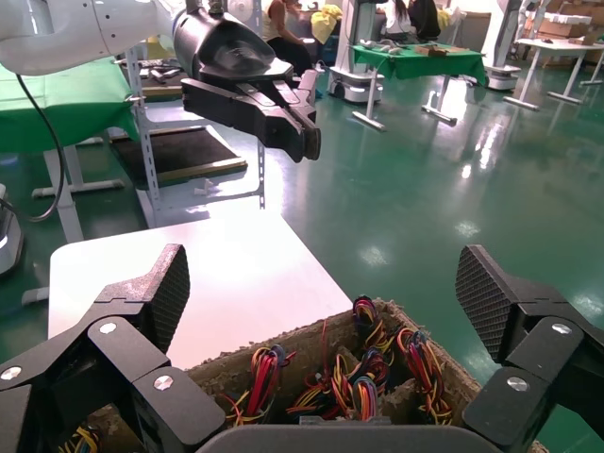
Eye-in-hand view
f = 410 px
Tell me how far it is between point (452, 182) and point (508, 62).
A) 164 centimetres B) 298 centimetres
B

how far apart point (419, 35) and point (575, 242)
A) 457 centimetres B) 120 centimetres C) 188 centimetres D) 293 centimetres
D

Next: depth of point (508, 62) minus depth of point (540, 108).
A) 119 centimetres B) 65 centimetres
B

